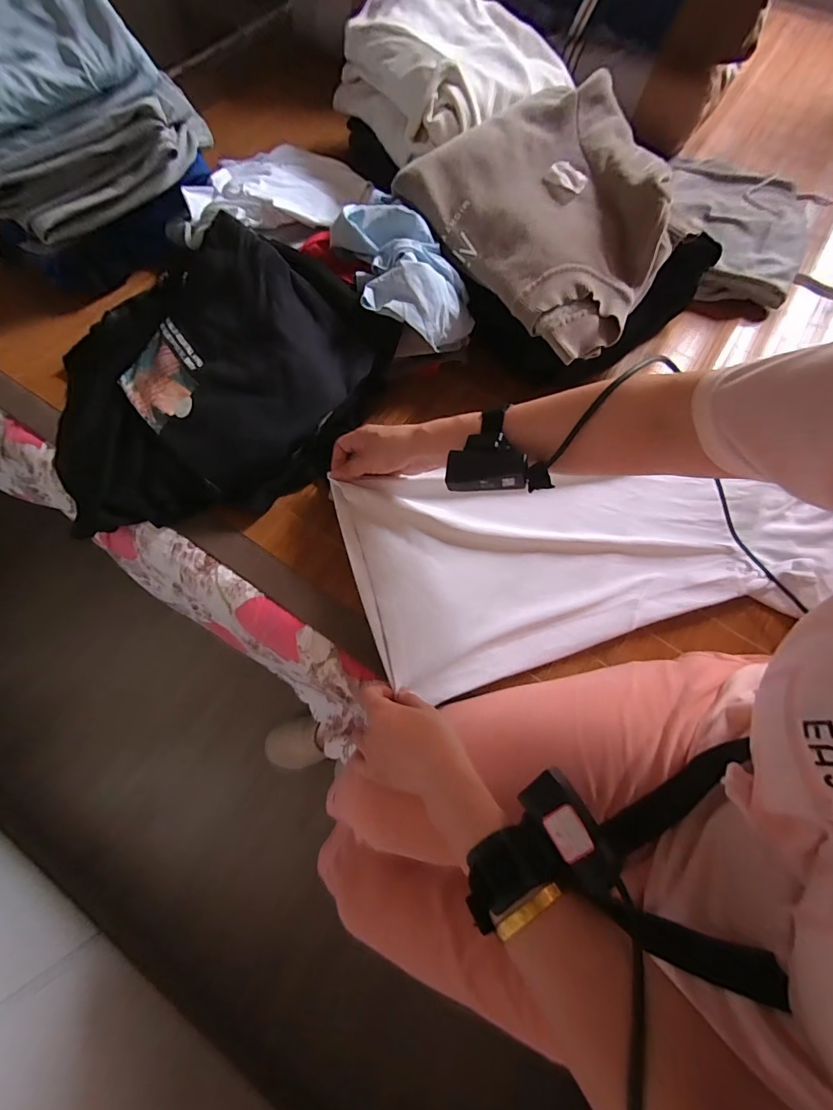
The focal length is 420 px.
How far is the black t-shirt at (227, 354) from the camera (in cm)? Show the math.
Opposite edges: (327, 269), (80, 536)
Actual span ≈ 44.3 cm
Span in pixels = √((327 - 80)² + (536 - 269)²) = 364 px
Distance = focal length · actual span / span in pixels = 420 · 44.3 / 364 = 51.1 cm
